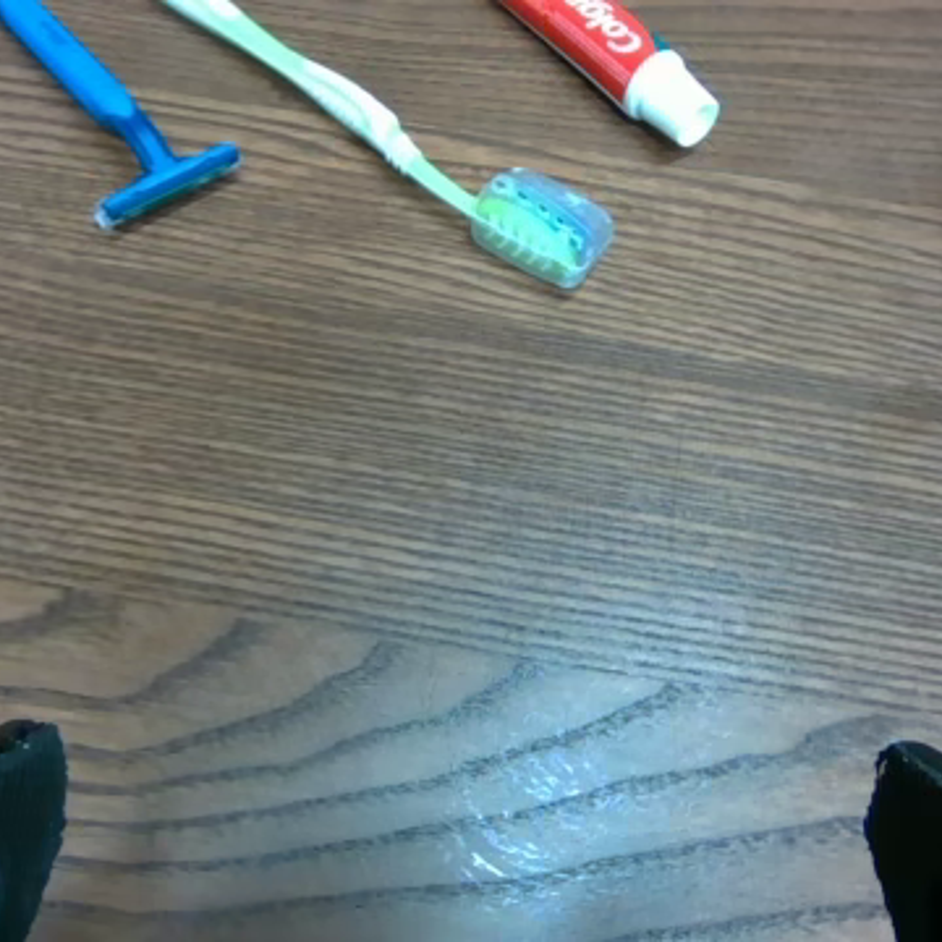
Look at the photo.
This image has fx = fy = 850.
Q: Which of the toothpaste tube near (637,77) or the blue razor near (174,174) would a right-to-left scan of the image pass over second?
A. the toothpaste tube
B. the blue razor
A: B. the blue razor
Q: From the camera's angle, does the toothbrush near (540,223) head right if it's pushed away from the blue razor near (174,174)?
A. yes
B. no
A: A. yes
